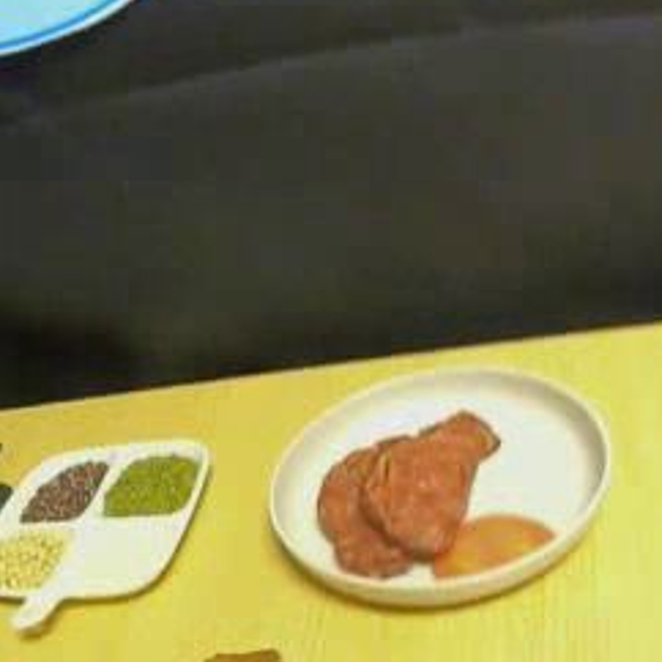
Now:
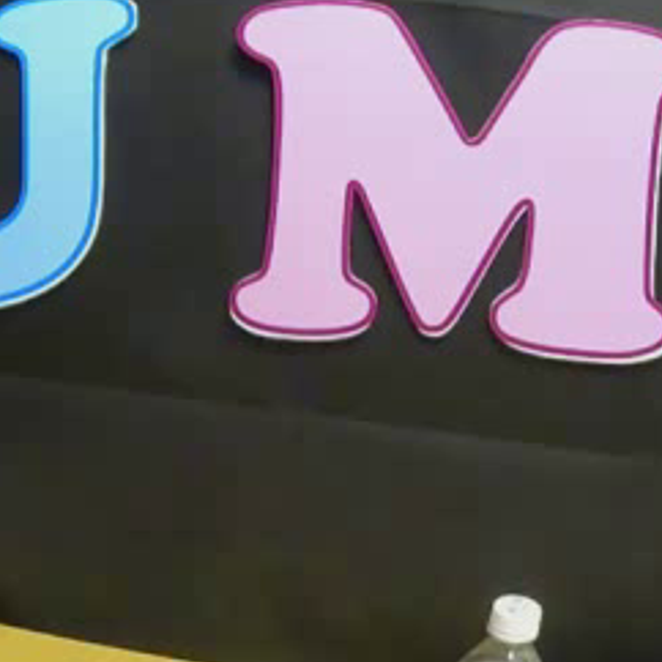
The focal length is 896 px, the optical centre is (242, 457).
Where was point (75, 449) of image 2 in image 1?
[249, 158]
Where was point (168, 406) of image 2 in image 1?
[335, 62]
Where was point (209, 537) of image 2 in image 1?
[438, 215]
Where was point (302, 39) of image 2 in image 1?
out of view
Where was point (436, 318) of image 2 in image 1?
out of view
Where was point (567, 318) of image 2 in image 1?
out of view
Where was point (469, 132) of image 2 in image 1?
out of view
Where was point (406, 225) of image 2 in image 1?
out of view
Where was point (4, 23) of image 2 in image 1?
out of view
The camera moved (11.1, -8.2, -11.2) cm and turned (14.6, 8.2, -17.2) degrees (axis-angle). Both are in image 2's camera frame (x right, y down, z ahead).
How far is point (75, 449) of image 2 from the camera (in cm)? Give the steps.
In image 1: (249, 158)
Lens distortion: too large to triangulate
Estimated depth: about 78.5 cm
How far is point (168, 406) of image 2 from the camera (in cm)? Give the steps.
In image 1: (335, 62)
Lens distortion: too large to triangulate
Estimated depth: about 74.9 cm
